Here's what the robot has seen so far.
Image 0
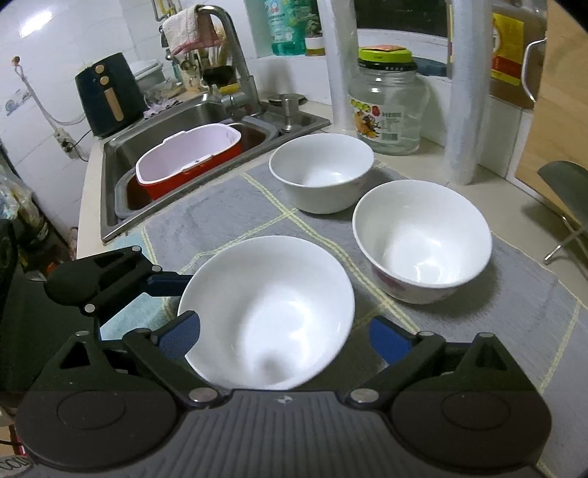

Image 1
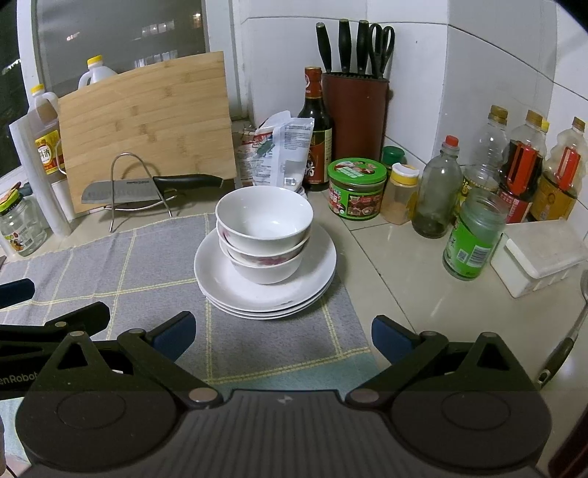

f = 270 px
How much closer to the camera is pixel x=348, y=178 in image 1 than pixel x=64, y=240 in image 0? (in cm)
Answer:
106.9
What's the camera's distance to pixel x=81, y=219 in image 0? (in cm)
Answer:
40.4
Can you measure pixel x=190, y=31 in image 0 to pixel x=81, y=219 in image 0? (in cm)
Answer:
43.8
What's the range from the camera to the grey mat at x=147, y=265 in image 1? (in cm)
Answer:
39.5
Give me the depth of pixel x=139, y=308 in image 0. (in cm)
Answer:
23.9
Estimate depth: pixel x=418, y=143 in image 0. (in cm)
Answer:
33.9
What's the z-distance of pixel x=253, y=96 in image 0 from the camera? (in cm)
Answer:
52.8
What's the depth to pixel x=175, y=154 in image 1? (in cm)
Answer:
44.7
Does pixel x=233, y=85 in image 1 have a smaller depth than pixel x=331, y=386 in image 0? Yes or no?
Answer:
no
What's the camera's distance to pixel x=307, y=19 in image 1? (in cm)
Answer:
39.3
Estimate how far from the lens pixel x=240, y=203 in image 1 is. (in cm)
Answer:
32.6
